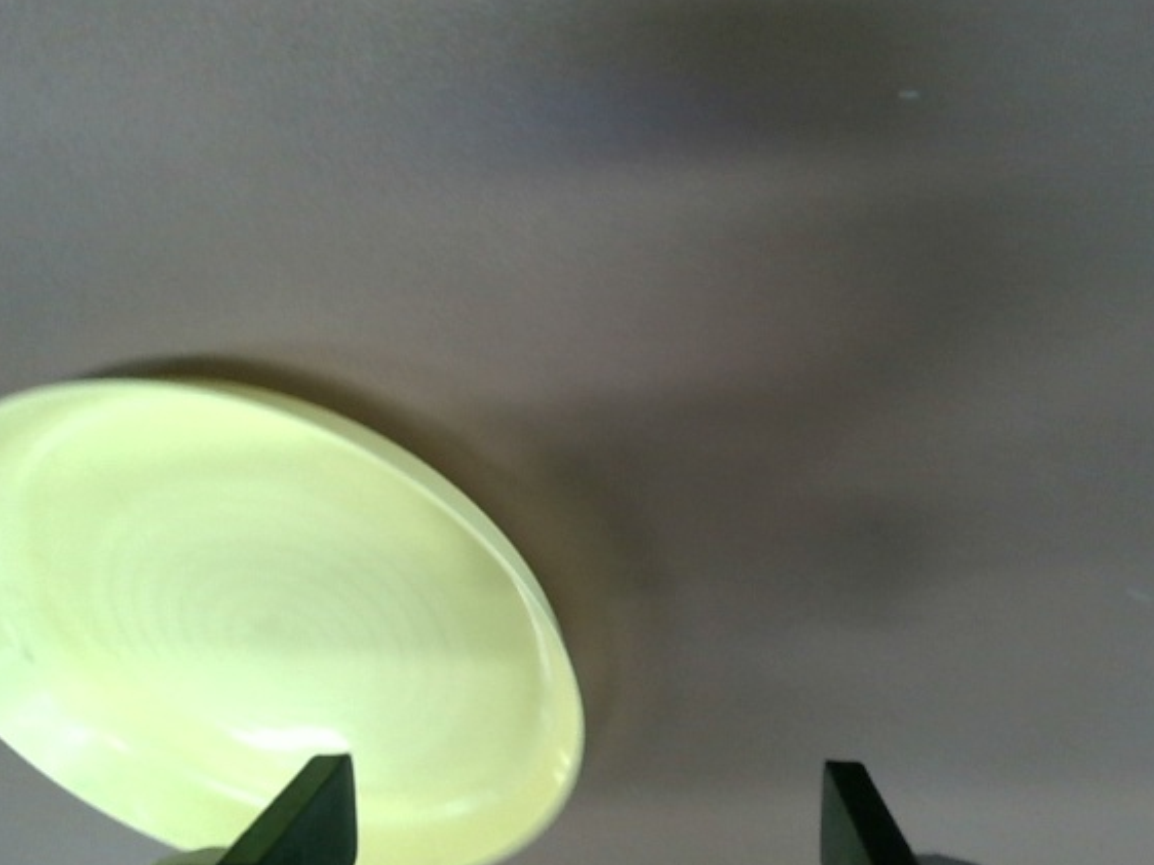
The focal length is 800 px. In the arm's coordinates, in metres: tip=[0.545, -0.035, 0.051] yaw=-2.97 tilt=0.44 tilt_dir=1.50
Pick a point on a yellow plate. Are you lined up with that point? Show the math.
Yellow plate: at (255, 619)
Spot straight below the gripper: (628, 600)
Gap right in the picture ≈ -0.109 m
Gap up in the picture ≈ -0.013 m
Picture right, in the arm's axes = (cos(yaw), sin(yaw)) = (cos(-2.97), sin(-2.97)) = (-0.985, -0.171)
Picture up, in the arm's axes = (-sin(yaw), cos(yaw)) = (0.171, -0.985)
Move = gap right * picture right + gap up * picture up = -0.109 * (-0.985, -0.171) + (-0.013) * (0.171, -0.985) = (0.105, 0.031) m
Goal = tip + move = (0.545, -0.035) + (0.105, 0.031) = (0.650, -0.004) m
Length of the move = sqrt(0.105^2 + 0.031^2) = 0.109 m
Lined up (within 0.02 m)? 0.109 >= 0.02, so no
